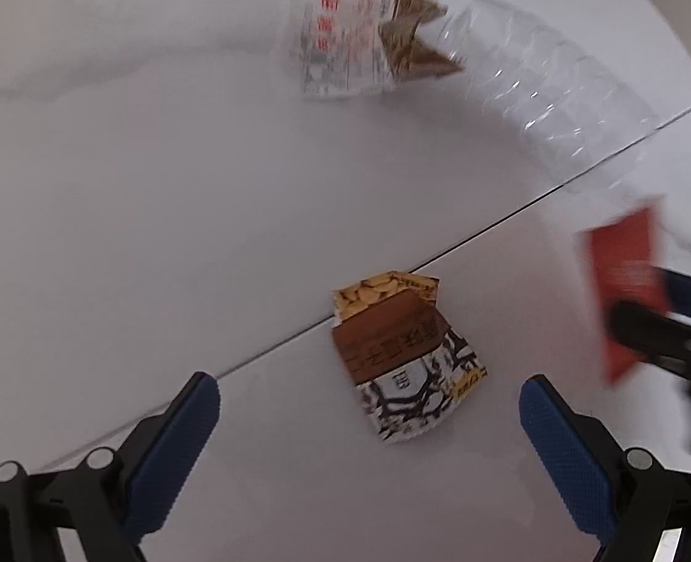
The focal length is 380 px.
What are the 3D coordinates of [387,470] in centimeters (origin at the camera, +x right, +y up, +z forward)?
(1.6, -7.4, 13.7)

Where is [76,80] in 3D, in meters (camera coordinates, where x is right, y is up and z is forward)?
(-0.174, 0.127, 0.175)

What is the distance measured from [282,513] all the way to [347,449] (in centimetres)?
3.8

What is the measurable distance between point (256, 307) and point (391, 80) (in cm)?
12.7

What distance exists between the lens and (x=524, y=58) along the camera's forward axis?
208mm

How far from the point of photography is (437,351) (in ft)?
0.44

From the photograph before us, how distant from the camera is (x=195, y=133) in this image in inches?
6.66

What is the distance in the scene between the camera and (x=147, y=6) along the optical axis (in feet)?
0.65

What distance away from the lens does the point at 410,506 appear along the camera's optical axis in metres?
0.13

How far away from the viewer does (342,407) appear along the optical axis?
142 millimetres

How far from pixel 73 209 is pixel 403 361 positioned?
17.1 cm

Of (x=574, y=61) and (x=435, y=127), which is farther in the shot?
(x=574, y=61)

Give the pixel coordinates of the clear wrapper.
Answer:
(341, 46)

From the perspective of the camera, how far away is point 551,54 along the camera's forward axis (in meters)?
0.21

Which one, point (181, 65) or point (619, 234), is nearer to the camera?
point (619, 234)

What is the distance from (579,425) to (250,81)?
207 millimetres

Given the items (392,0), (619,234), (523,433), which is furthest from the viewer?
(392,0)

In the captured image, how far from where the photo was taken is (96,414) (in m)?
0.13
